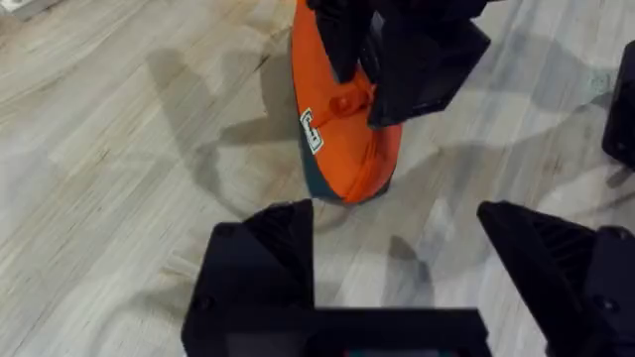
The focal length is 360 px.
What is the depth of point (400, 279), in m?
0.33
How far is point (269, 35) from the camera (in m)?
0.40
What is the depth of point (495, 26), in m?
0.47
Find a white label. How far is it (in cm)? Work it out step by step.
Position in the image: (314, 138)
Endpoints: (303, 112), (318, 150)
Size in the image = sqrt((318 - 303)^2 + (150 - 112)^2) = 41 px
Actual size ≈ 3.7 cm
Depth = focal length * actual size / size in the image = 360 * 3.7 / 41 = 32.5 cm
